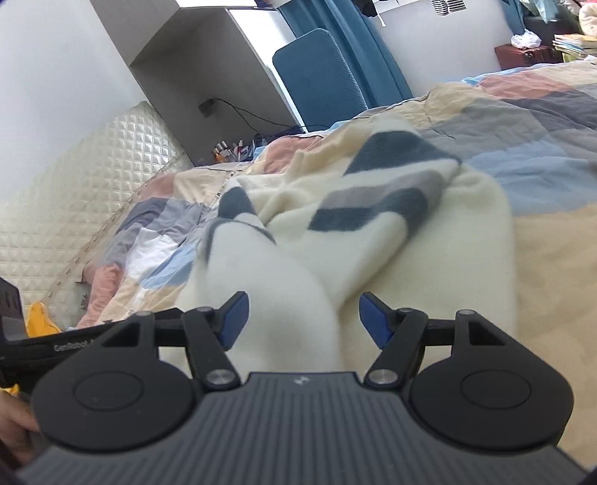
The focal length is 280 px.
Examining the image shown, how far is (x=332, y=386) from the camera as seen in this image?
53 mm

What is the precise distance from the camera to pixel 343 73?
1221mm

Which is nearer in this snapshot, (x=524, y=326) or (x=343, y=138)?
(x=524, y=326)

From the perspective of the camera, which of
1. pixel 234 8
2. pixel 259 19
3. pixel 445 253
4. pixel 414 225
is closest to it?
pixel 445 253

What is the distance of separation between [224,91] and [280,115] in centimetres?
37.6

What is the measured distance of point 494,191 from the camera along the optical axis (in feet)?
0.680

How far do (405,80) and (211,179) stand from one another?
174.9 cm

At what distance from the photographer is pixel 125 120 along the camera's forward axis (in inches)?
40.13

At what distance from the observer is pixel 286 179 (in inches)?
22.38

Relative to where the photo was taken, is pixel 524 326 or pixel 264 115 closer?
pixel 524 326

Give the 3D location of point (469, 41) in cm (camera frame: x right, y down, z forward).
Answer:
(128.2, -146.3, 146.2)

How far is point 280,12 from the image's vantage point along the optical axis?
162.8 cm

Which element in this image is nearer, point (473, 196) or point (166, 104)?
point (473, 196)

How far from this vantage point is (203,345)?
0.069m

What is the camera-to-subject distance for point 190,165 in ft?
4.260

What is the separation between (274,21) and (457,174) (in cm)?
193.1

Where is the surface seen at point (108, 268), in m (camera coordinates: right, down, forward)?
(-0.520, 0.099, 0.603)

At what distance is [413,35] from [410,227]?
2.132 metres

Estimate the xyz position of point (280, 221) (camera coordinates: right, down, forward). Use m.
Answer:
(-0.036, -0.016, 0.438)

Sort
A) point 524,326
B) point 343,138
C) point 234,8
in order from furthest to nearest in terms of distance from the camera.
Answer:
point 234,8 > point 343,138 > point 524,326

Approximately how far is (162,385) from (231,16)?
1.625 metres

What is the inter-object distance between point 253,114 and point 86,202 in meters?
1.030

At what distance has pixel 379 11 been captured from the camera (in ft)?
5.005
